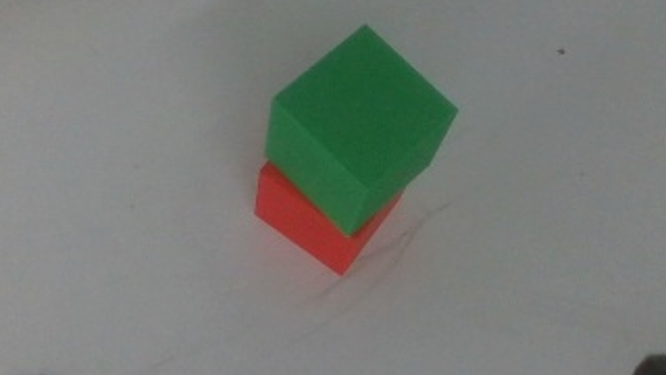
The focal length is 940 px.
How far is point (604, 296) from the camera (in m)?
0.441
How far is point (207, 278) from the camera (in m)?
0.426
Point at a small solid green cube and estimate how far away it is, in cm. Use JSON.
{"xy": [361, 115], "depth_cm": 34.2}
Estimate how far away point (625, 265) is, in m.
0.449
